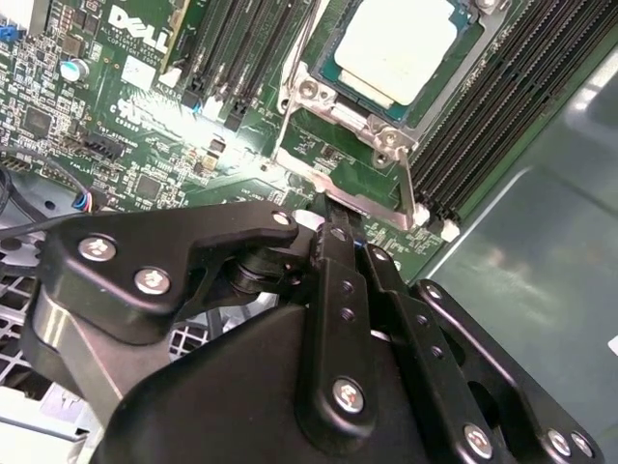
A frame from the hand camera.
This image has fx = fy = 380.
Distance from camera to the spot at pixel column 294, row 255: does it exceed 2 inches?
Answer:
yes
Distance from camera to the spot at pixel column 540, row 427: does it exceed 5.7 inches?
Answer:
no
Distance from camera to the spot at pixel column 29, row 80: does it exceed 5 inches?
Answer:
yes
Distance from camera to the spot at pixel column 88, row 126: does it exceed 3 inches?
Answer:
yes
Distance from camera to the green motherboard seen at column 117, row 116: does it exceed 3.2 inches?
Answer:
yes
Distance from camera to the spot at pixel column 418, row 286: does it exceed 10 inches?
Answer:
no
